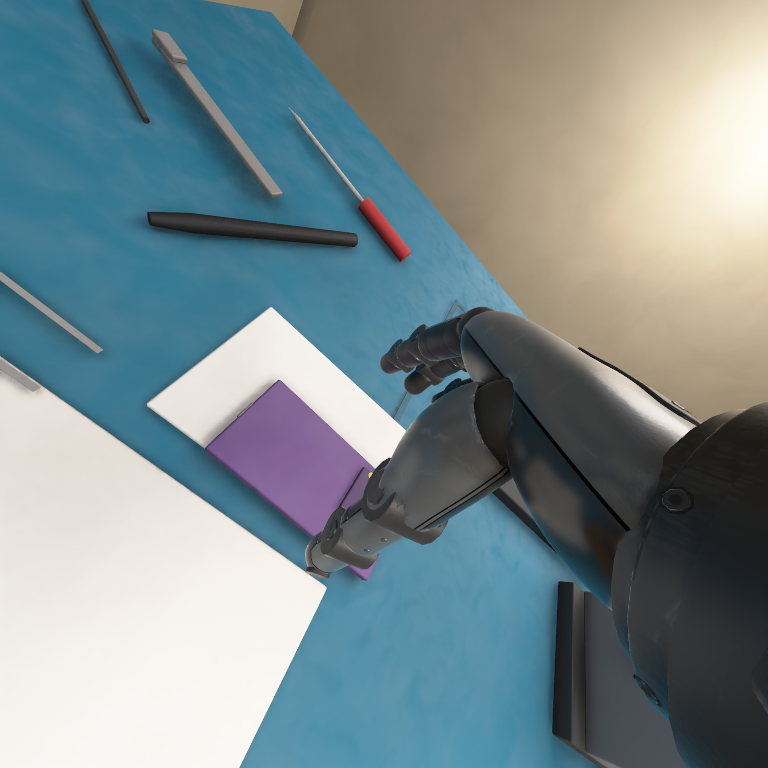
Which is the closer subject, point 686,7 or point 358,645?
point 358,645

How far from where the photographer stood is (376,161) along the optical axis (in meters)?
0.515

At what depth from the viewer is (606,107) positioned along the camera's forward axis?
1372 mm

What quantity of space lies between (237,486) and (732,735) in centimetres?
23.8

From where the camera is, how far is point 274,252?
32.1cm

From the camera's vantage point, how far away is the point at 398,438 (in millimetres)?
322

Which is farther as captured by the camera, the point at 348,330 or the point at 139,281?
the point at 348,330

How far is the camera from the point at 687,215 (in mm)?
1491

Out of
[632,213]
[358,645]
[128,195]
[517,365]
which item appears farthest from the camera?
[632,213]

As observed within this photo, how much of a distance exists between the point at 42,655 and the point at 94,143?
0.342 meters

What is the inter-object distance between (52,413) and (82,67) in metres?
0.309

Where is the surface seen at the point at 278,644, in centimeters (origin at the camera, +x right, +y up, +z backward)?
(-6.7, -16.4, -20.1)

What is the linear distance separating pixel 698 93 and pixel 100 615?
7.095 ft

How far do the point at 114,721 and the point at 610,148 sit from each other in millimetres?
2131

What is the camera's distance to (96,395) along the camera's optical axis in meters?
0.196

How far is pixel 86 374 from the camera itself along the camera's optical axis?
0.647 ft

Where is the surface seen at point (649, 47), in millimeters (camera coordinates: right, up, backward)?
(1023, 1297, -1227)

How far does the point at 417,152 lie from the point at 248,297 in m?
1.926

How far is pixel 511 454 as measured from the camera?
0.074 m

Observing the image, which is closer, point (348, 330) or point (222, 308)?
point (222, 308)

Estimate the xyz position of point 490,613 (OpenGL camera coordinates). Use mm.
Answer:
(105, -227, -314)

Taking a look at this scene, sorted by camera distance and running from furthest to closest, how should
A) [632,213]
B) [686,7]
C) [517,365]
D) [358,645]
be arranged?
[632,213], [686,7], [358,645], [517,365]

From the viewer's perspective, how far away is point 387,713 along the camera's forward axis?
227mm
